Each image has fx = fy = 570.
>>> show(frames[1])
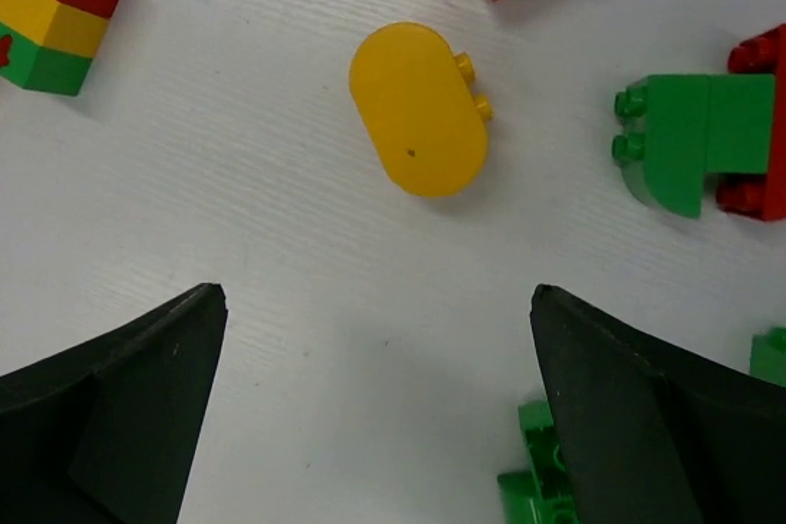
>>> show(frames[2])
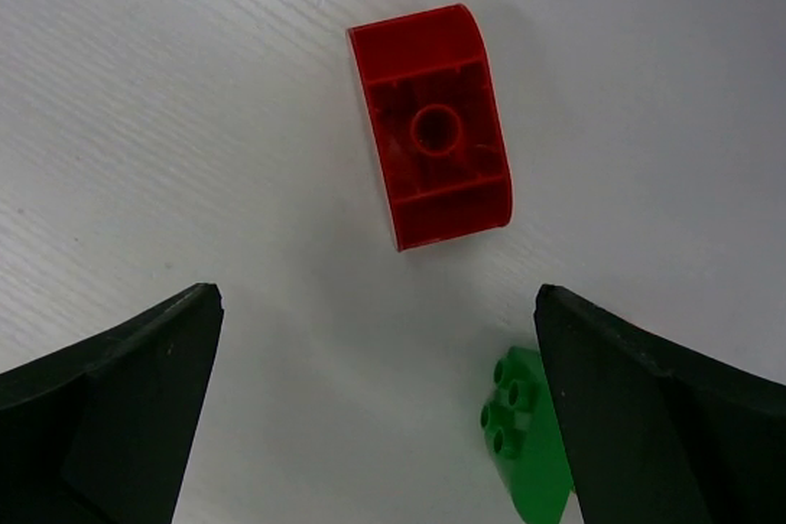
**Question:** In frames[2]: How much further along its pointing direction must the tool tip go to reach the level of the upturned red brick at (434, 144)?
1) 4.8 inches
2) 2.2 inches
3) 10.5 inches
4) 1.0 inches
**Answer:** 4

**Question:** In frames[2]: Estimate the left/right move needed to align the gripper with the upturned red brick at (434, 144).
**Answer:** 0.6 inches to the right.

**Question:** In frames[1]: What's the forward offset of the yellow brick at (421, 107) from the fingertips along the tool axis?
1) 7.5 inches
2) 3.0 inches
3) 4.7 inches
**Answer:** 2

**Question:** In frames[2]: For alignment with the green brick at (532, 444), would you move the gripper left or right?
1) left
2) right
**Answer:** 2

